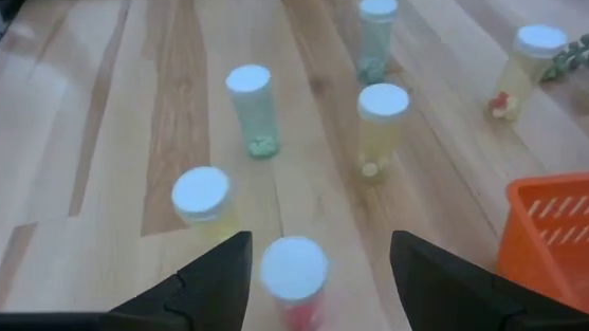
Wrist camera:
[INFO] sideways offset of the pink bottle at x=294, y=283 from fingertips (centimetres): left 0.9
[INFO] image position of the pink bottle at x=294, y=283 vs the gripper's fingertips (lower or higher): lower
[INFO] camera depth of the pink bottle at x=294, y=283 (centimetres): 12.7
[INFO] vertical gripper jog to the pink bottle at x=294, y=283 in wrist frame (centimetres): down 2.4
